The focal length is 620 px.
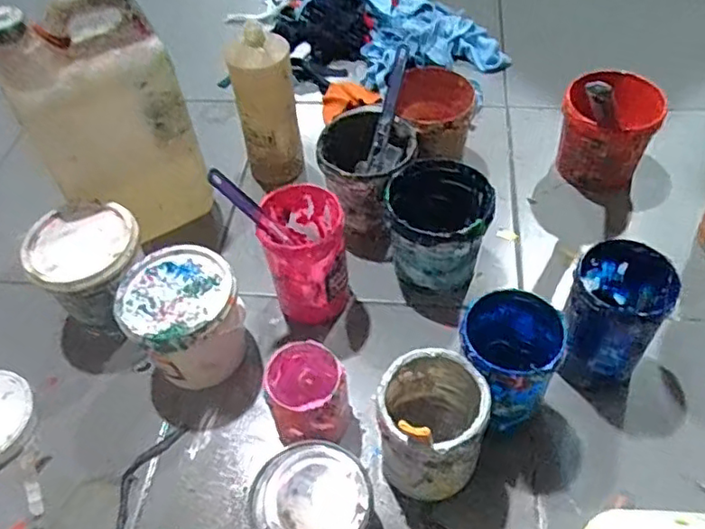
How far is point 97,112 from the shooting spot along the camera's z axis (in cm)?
70.6

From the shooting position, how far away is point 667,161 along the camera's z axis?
0.904 meters

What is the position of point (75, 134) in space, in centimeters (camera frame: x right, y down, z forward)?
(-31.8, -14.9, 71.4)

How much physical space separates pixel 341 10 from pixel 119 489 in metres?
0.897

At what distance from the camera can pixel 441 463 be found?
21.40 inches

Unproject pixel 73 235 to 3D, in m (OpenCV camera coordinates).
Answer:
(-0.321, -0.034, 0.716)

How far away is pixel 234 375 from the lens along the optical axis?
0.733 meters

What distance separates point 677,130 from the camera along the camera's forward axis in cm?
93.7

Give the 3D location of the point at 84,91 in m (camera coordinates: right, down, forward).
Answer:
(-0.296, -0.191, 0.686)

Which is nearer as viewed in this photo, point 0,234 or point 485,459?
point 485,459

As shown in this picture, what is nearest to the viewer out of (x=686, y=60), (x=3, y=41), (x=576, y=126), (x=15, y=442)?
(x=3, y=41)

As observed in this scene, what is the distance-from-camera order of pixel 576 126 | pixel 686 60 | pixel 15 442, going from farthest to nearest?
pixel 686 60 → pixel 576 126 → pixel 15 442

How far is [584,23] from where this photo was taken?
115.6 centimetres

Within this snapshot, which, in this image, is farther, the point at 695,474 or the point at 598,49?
the point at 598,49

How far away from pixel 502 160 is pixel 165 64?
0.498 meters

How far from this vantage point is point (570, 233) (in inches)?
33.37

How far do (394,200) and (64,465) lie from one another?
18.45 inches

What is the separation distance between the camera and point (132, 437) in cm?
68.6

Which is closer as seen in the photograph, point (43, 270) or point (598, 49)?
point (43, 270)

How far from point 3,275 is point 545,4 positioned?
3.452ft

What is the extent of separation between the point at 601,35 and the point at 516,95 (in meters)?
0.249

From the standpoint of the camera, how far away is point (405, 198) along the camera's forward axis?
0.742 metres

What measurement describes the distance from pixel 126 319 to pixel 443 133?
0.457 m
